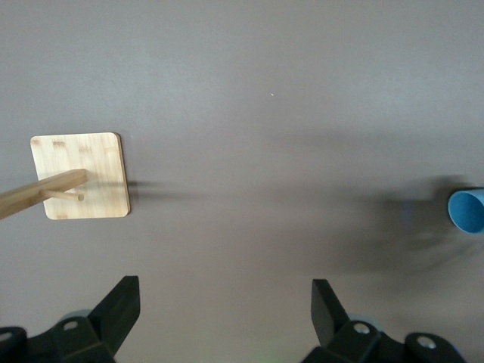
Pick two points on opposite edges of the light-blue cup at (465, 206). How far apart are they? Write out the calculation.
Real size: about 7.4 cm
Endpoints: (465, 190), (465, 231)
Apparent size = 231 - 190 = 41 px
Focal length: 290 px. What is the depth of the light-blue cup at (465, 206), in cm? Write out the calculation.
Distance from the camera = focal length * real size / apparent size = 290 * 7.4 / 41 = 52.3 cm
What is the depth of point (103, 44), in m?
0.499
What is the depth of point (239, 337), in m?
0.640
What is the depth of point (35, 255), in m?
0.595
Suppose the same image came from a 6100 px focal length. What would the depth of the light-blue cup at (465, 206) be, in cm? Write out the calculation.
Distance from the camera = focal length * real size / apparent size = 6100 * 7.4 / 41 = 1101.0 cm
